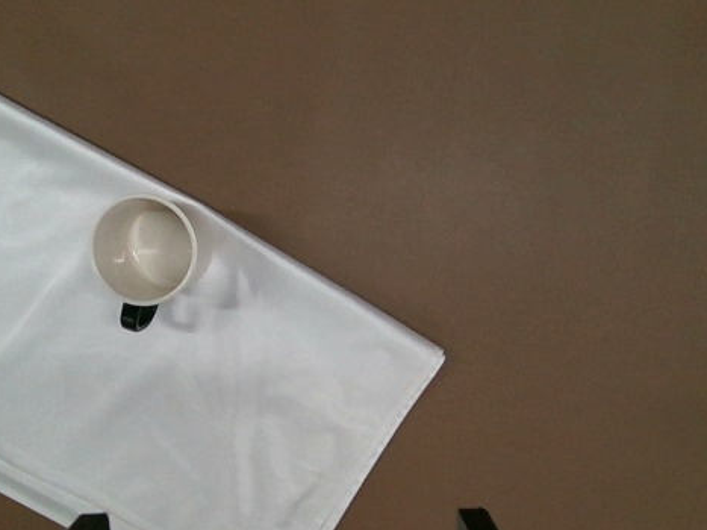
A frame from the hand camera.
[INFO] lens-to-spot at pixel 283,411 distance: 22.8 inches
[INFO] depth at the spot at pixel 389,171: 22.7 inches
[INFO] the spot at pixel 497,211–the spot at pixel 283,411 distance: 11.4 inches
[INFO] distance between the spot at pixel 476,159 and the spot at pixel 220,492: 16.6 inches
